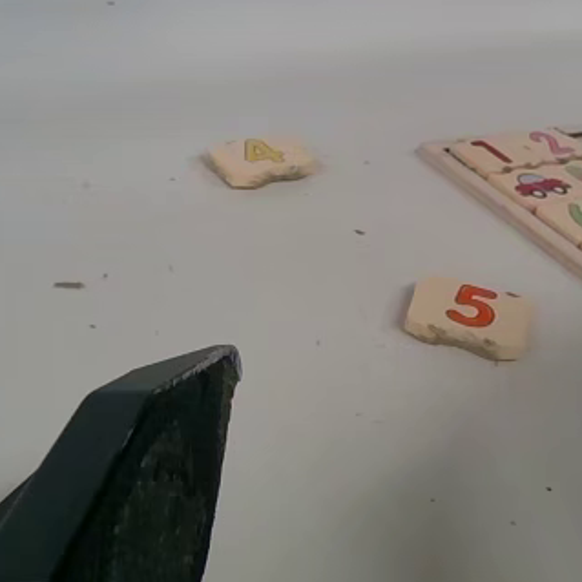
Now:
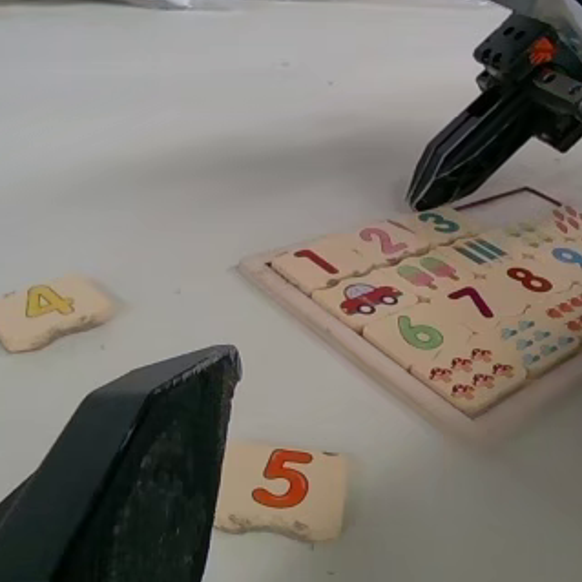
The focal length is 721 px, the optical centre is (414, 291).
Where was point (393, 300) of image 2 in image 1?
[562, 190]
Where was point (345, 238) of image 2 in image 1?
[516, 136]
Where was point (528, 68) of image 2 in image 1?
moved
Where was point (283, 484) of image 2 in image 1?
[472, 310]
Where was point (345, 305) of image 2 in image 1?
[519, 188]
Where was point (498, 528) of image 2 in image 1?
out of view
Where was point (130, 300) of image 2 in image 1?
[327, 162]
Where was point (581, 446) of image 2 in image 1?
out of view
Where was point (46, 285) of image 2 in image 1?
[259, 140]
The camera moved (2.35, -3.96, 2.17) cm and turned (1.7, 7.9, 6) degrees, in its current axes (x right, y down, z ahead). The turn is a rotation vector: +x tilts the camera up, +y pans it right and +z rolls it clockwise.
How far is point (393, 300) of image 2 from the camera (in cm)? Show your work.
In image 1: (562, 190)
Lens distortion: small
Without the rotation = (562, 190) rotated by (-1.7, -7.9, -6) degrees = (450, 204)
Shift in y = 204 - 300 = -96 px
Pixels from centre = 204 - 291 = -87 px
Depth = (focal length × move down - pixels from centre × move ahead) / shift = (721 × (-3.96) - (-87) × 2.17) / (-96) = (-2855.16 - (-188.79)) / (-96) = -2666.37 / (-96) = 27.8 cm
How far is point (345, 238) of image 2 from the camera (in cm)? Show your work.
In image 1: (516, 136)
Lens distortion: small
Without the rotation = (516, 136) rotated by (-1.7, -7.9, -6) degrees = (400, 155)
Shift in y = 155 - 238 = -83 px
Pixels from centre = 155 - 291 = -136 px
Depth = (focal length × move down - pixels from centre × move ahead) / shift = (721 × (-3.96) - (-136) × 2.17) / (-83) = (-2855.16 - (-295.12)) / (-83) = -2560.04 / (-83) = 30.8 cm
